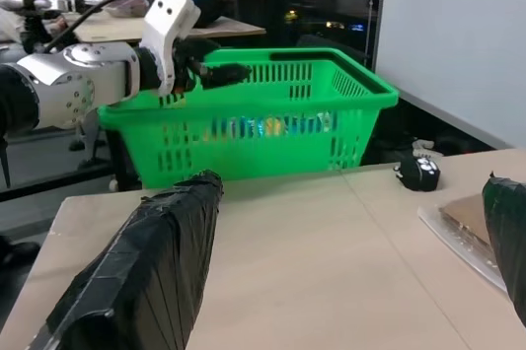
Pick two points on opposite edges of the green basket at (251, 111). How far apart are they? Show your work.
True span: about 39.2 cm
Edges: (105, 127), (397, 97)
Span in pixels = sqrt((397 - 105)^2 + (127 - 97)^2) = 294 px
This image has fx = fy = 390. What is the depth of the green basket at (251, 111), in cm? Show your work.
Depth = focal length * true span / span in pixels = 390 * 39.2 / 294 = 52.0 cm
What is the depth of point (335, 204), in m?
0.52
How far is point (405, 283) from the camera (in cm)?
39.7
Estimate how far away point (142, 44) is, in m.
0.44
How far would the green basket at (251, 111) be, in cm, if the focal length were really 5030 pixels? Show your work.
Depth = focal length * true span / span in pixels = 5030 * 39.2 / 294 = 670.7 cm
